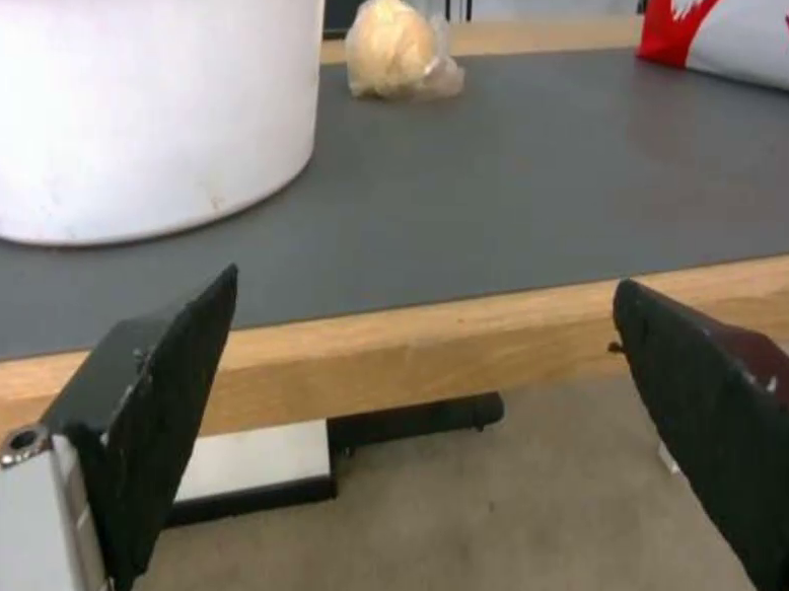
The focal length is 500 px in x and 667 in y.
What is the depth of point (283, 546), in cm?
106.2
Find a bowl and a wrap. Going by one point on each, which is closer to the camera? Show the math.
Bowl: pixel (102, 82), depth ≈ 19.9 cm
Wrap: pixel (398, 47), depth ≈ 38.8 cm
Compare the depths: 19.9 < 38.8
Answer: bowl
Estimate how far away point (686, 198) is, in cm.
27.4
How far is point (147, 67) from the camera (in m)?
0.20
